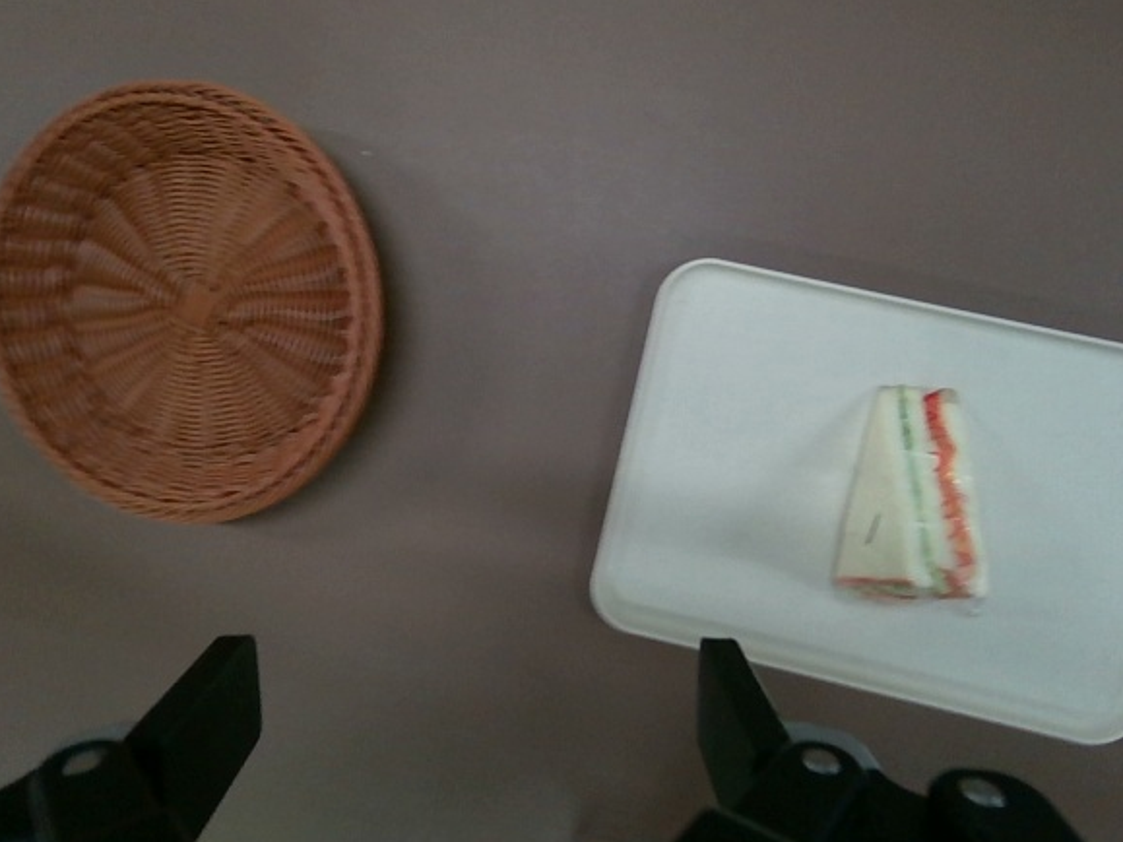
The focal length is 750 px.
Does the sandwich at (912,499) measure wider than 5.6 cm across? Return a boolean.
true
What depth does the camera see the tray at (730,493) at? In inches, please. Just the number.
20.4
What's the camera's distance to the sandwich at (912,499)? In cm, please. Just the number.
46.2
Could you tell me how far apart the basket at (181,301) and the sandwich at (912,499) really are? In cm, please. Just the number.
51.4
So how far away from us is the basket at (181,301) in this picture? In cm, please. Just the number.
54.3
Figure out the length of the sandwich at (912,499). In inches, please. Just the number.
5.4
